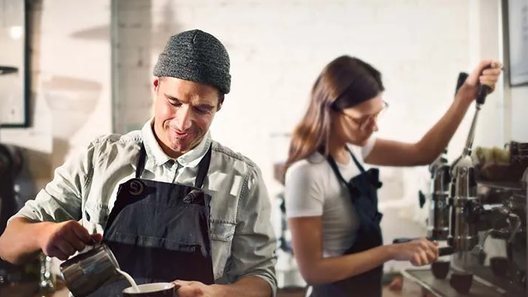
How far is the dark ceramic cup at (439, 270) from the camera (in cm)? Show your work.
Opposite edges: (430, 268), (450, 268)
Actual size: about 5.0 cm
Size in the image = 450 - 430 = 20 px
Focal length: about 550 px
Depth = focal length * actual size / size in the image = 550 * 5.0 / 20 = 137.5 cm
